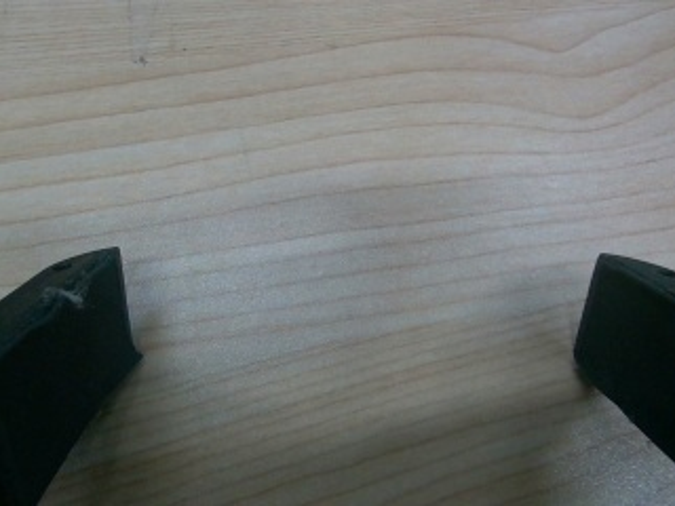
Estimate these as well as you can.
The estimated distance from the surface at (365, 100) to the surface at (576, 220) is 62 mm.
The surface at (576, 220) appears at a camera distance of 114 mm.
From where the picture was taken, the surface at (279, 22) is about 137 mm away.
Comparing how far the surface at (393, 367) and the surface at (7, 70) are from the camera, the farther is the surface at (7, 70).
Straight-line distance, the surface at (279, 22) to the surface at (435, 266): 88 mm.
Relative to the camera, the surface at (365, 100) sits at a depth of 126 mm.
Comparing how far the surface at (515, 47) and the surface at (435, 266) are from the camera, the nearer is the surface at (435, 266).
